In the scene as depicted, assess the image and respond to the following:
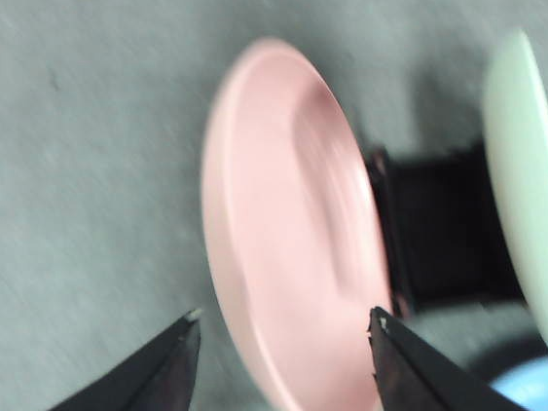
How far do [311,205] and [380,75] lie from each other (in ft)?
0.486

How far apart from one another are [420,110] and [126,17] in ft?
0.815

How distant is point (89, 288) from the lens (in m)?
0.323

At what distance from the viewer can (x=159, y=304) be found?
323 millimetres

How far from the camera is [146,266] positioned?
328mm

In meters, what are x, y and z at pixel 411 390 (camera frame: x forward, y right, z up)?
(0.090, 0.028, -0.038)

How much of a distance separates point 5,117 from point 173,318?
200 millimetres

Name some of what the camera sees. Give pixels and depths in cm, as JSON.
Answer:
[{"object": "pink plate", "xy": [289, 276], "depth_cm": 24.7}]

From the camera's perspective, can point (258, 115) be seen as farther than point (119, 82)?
No

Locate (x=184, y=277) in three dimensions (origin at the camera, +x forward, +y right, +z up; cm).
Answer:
(32.7, -6.6, -5.3)

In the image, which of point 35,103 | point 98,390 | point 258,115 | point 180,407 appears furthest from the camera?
point 35,103

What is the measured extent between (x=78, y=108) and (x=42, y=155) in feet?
0.146

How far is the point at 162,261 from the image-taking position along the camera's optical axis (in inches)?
12.94

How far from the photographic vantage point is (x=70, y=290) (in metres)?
0.323

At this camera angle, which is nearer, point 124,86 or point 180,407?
point 180,407

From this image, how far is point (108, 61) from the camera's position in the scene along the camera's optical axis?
1.169 ft

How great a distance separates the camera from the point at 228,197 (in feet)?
0.544

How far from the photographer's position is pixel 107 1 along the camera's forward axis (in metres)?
0.366
